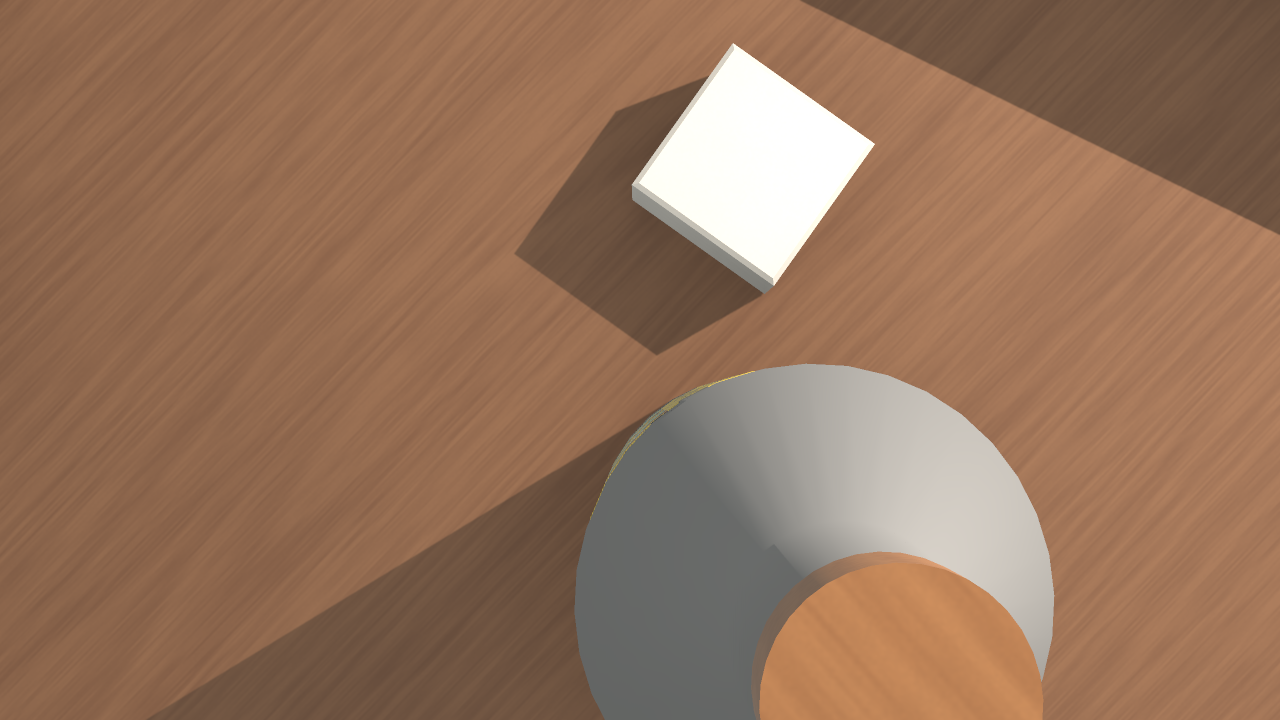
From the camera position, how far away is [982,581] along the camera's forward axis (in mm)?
308

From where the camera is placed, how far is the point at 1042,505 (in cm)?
53.1

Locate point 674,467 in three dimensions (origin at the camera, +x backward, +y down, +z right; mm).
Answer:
(-330, 16, 5)

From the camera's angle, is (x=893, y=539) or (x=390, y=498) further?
(x=390, y=498)

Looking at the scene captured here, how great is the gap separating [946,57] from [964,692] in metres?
0.33

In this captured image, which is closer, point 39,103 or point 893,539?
point 893,539

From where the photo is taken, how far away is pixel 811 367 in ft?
1.13

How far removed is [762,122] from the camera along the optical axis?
0.49 metres

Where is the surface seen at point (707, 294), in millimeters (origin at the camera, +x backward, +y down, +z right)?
(-532, -16, 16)

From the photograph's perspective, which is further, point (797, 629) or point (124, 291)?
point (124, 291)

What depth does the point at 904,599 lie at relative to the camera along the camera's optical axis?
0.23 meters

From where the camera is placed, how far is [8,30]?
53.3 cm

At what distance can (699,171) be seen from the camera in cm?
49.3

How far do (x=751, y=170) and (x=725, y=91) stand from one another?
0.062ft

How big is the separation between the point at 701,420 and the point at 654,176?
164mm

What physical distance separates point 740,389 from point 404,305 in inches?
8.09

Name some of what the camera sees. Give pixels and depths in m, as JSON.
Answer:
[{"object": "block", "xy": [750, 169], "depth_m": 0.493}]

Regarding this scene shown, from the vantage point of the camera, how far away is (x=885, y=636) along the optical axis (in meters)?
0.23
